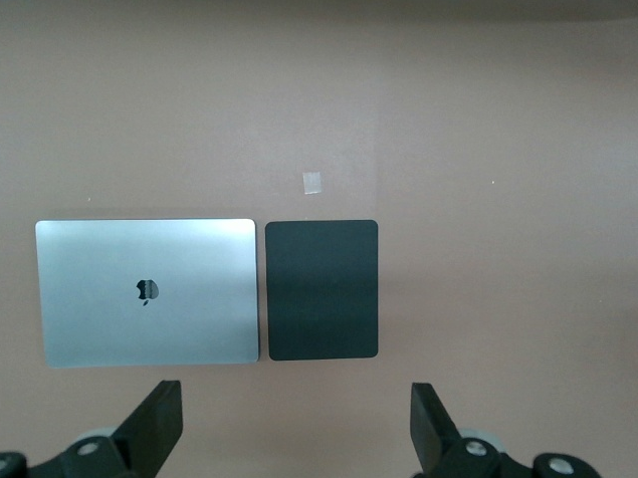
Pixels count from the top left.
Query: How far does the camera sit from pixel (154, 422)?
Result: about 0.127 meters
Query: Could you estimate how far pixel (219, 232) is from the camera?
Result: about 0.550 meters
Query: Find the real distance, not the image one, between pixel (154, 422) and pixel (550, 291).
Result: about 0.615 meters
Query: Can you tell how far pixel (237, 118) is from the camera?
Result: about 0.546 meters
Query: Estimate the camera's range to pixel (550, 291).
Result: about 0.587 meters
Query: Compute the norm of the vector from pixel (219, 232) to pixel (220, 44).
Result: about 0.259 meters
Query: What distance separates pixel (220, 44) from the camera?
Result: about 0.537 meters
